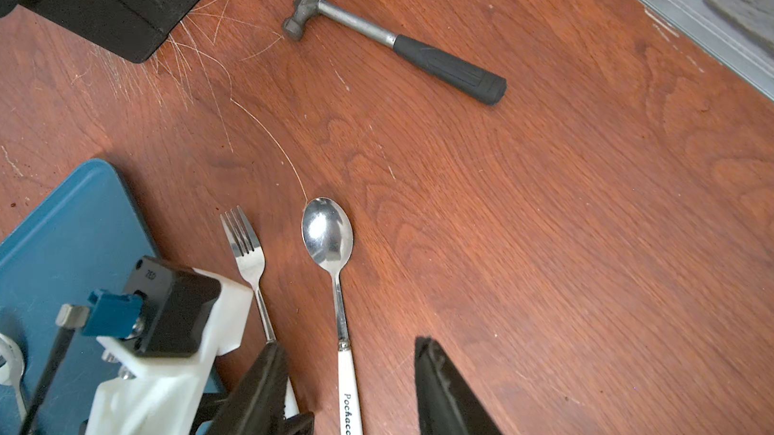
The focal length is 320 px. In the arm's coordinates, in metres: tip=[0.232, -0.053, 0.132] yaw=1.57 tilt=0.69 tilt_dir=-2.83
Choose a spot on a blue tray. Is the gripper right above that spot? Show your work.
Blue tray: pixel (74, 248)
Spot straight below the gripper: (403, 298)
Gap right in the image ~ -0.296 m
Gap up in the image ~ 0.026 m
Image right, in the arm's axes = (cos(yaw), sin(yaw)) = (cos(1.57), sin(1.57)) = (0.001, 1.000)
Image up, in the arm's axes = (-sin(yaw), cos(yaw)) = (-1.000, 0.001)
Move = gap right * image right + gap up * image up = -0.296 * (0.001, 1.000) + 0.026 * (-1.000, 0.001) = (-0.026, -0.296) m
New position = tip + move = (0.232, -0.053) + (-0.026, -0.296) = (0.206, -0.349) m
Distance to move = sqrt((-0.026)**2 + (-0.296)**2) = 0.297 m
Lined up (within 0.02 m)? 0.297 >= 0.02, so no
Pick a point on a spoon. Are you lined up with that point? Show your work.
Spoon: pixel (326, 224)
Spot straight below the gripper: (403, 298)
Gap right in the image ~ -0.050 m
Gap up in the image ~ 0.045 m
Image right, in the arm's axes = (cos(yaw), sin(yaw)) = (cos(1.57), sin(1.57)) = (0.001, 1.000)
Image up, in the arm's axes = (-sin(yaw), cos(yaw)) = (-1.000, 0.001)
Move = gap right * image right + gap up * image up = -0.050 * (0.001, 1.000) + 0.045 * (-1.000, 0.001) = (-0.045, -0.050) m
New position = tip + move = (0.232, -0.053) + (-0.045, -0.050) = (0.187, -0.103) m
Distance to move = sqrt((-0.045)**2 + (-0.050)**2) = 0.067 m
Lined up (within 0.02 m)? 0.067 >= 0.02, so no
